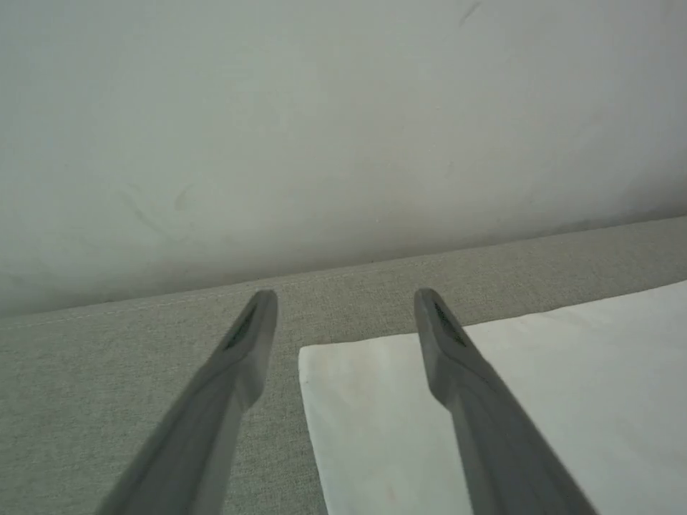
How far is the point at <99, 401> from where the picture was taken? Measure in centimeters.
21.6

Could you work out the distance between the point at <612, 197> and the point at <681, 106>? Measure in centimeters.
12.8

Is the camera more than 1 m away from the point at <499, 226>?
No.

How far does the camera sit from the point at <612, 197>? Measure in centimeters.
39.5

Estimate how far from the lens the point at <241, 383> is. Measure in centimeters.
7.8

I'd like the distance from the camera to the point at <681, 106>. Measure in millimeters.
285

